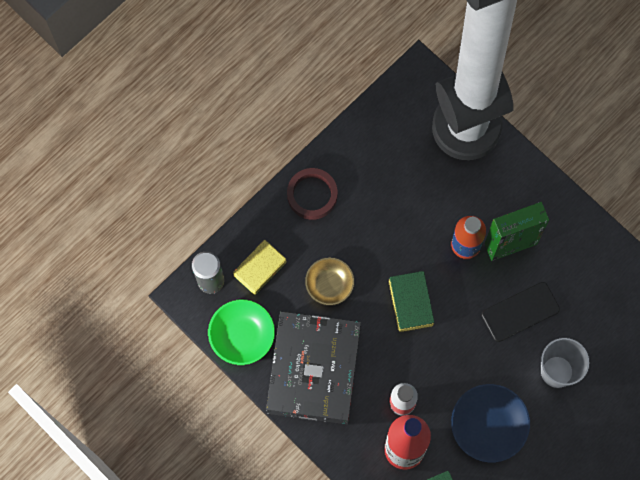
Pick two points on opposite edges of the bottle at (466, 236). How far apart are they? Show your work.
Actual size ≈ 5.7 cm
Edges: (454, 232), (482, 241)
Apparent size = √((482 - 454)² + (241 - 232)²) = 29 px
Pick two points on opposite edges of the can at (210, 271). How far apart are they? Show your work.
Actual size ≈ 5.3 cm
Edges: (195, 276), (221, 268)
Apparent size = √((221 - 195)² + (276 - 268)²) = 27 px
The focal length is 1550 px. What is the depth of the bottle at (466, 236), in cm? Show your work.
Depth = focal length × actual size / apparent size = 1550 × 5.7 / 29 = 304.7 cm
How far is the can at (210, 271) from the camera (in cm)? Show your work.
Depth = focal length × actual size / apparent size = 1550 × 5.3 / 27 = 304.3 cm
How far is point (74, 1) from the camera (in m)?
3.943
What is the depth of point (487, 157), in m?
3.123
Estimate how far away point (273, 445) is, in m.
3.867
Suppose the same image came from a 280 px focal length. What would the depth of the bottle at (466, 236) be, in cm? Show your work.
Depth = focal length × actual size / apparent size = 280 × 5.7 / 29 = 55.0 cm
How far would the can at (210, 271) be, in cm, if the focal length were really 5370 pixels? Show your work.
Depth = focal length × actual size / apparent size = 5370 × 5.3 / 27 = 1054.1 cm
